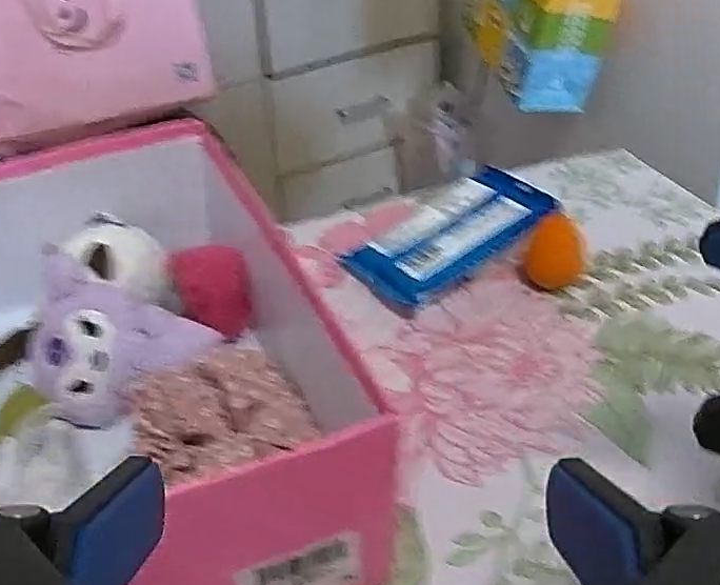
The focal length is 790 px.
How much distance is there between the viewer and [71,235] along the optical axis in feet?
1.565

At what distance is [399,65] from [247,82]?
0.298 metres

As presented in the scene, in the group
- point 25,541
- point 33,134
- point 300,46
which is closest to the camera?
point 25,541

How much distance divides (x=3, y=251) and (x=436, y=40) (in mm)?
1076

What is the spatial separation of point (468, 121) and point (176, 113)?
1.824 ft

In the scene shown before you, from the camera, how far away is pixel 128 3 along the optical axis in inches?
36.82

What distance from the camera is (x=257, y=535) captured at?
26.9 centimetres

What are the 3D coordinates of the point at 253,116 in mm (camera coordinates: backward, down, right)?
(-1257, -288, -174)

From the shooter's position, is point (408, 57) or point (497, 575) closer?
point (497, 575)

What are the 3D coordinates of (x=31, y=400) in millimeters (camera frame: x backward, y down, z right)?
(-366, 54, -164)

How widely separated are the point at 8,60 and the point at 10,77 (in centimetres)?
2.2

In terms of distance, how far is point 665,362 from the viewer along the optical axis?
0.448 m

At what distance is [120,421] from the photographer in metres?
0.411

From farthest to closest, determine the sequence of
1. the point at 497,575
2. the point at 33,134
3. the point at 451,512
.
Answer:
1. the point at 33,134
2. the point at 451,512
3. the point at 497,575

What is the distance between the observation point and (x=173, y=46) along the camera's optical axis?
3.173ft

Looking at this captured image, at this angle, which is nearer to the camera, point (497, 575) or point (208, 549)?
point (208, 549)

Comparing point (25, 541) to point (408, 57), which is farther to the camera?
point (408, 57)

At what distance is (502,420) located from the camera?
0.416 meters

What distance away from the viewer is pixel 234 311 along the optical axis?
449 mm

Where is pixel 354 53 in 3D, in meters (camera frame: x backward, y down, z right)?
(-1.303, -0.409, -0.009)

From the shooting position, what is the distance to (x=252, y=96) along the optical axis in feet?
4.064

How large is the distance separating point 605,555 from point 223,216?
0.383 meters

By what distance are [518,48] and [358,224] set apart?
553mm
